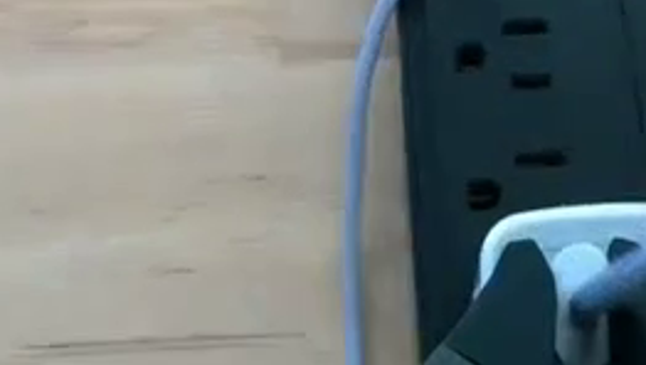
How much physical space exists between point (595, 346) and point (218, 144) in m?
0.13

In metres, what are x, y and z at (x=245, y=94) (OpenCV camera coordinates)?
(-0.018, -0.022, 0.205)

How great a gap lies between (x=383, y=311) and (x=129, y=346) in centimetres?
5.5

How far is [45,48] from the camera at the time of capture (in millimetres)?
216

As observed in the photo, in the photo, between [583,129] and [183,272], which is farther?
[183,272]

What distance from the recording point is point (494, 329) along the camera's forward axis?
0.08 metres

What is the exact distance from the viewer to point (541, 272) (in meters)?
0.09

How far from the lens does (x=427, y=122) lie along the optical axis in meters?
0.16

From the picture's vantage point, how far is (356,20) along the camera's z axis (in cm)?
20.7

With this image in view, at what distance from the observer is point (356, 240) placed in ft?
0.61

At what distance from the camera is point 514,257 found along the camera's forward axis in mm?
97

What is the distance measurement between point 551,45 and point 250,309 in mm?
88

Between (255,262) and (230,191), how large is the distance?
0.061 feet

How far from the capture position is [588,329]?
0.09 meters

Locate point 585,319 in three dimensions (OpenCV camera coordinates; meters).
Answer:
(0.029, 0.015, 0.086)

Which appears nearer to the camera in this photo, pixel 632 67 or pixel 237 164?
pixel 632 67

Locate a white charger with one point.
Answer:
(575, 235)

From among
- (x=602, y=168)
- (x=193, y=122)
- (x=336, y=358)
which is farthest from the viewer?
(x=193, y=122)
